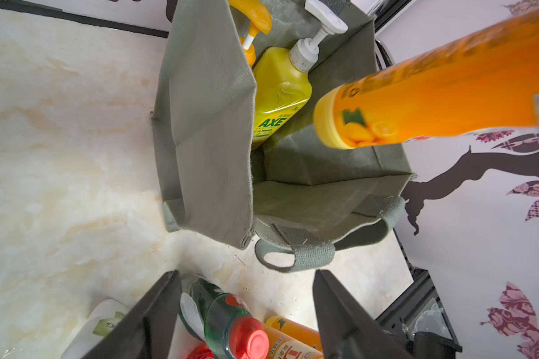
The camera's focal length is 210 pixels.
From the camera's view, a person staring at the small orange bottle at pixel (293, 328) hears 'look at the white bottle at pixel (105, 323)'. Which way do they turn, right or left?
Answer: left
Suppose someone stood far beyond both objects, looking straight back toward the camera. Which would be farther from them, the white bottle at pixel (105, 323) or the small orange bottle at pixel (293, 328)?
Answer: the white bottle
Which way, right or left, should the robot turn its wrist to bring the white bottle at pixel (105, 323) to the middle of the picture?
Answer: left
